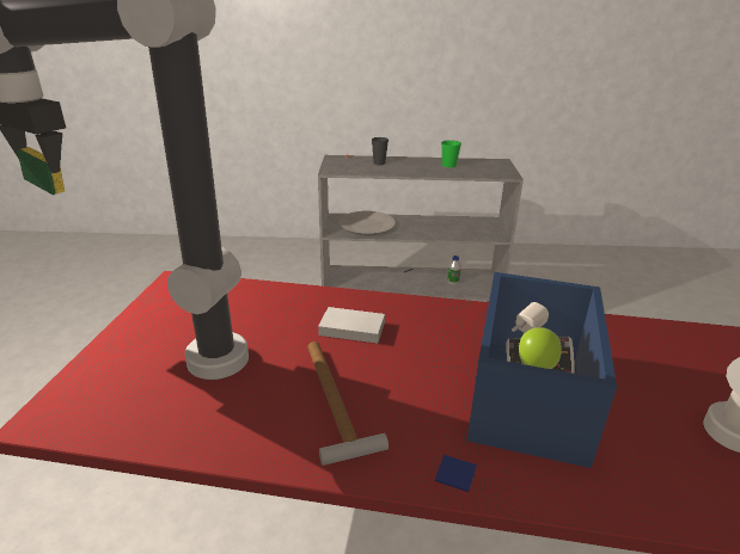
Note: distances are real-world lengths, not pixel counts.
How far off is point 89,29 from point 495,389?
2.685 feet

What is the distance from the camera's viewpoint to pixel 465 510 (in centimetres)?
79.2

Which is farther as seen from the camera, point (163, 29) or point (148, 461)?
point (148, 461)

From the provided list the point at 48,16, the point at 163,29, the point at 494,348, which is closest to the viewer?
the point at 163,29

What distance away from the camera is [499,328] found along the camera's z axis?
112.3cm

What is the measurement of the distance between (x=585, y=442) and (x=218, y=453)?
588 millimetres

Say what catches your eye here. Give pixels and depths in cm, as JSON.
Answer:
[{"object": "tile", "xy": [456, 473], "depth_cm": 84.7}, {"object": "hammer", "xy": [342, 418], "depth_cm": 91.7}, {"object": "box", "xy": [352, 325], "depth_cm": 116.1}, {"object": "plug", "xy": [531, 318], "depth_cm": 96.6}]

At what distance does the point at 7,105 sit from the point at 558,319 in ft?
3.526

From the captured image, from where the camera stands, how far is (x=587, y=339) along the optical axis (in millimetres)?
1001

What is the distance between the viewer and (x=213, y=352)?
103.4 centimetres

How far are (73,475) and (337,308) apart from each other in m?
1.370

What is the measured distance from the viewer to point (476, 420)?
2.901 ft

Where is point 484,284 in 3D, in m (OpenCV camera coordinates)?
(0.547, 0.037, 2.566)

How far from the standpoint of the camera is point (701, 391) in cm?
103.0

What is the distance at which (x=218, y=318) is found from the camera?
3.290 ft

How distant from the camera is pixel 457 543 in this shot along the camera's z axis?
1713 millimetres

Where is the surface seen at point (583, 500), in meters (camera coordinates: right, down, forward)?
(0.322, 0.338, 0.810)

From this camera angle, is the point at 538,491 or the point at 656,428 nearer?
the point at 538,491
